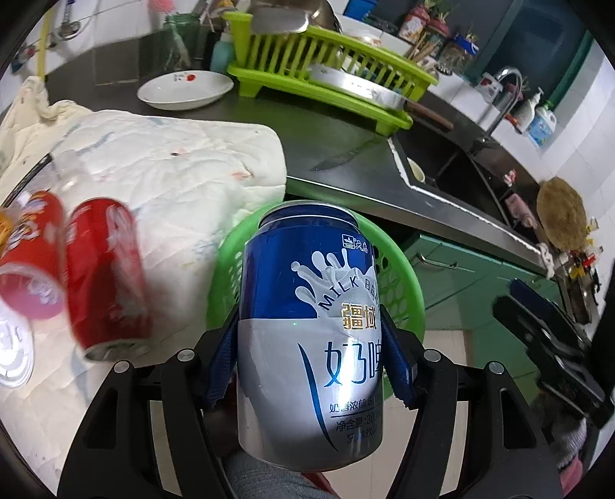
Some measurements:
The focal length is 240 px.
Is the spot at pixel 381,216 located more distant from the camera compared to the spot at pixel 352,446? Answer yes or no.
yes
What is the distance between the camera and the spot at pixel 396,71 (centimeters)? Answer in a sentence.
In camera coordinates, the spot at pixel 396,71 has a depth of 32.7 cm.
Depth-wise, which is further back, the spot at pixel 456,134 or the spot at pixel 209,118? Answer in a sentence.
Of the spot at pixel 456,134 and the spot at pixel 209,118, the one with the larger depth is the spot at pixel 456,134.
